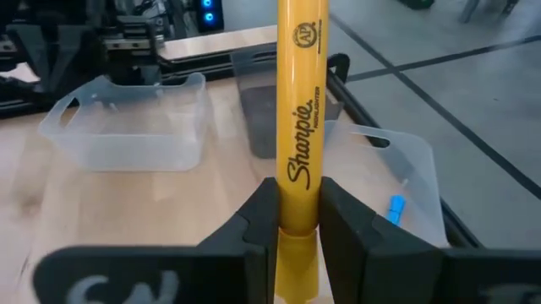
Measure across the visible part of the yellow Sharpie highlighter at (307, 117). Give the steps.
True span ~ 1.6 cm
Edges: (277, 117), (324, 118)
Span in pixels = sqrt((324 - 277)**2 + (118 - 117)**2) = 47 px
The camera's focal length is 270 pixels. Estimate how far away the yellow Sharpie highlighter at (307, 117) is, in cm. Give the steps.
Distance = focal length * true span / span in pixels = 270 * 1.6 / 47 = 9.2 cm
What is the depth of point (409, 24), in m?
2.648
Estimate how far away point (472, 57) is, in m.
2.259
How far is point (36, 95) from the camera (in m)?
0.459
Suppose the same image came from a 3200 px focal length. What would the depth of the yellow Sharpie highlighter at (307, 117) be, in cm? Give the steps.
Distance = focal length * true span / span in pixels = 3200 * 1.6 / 47 = 108.9 cm
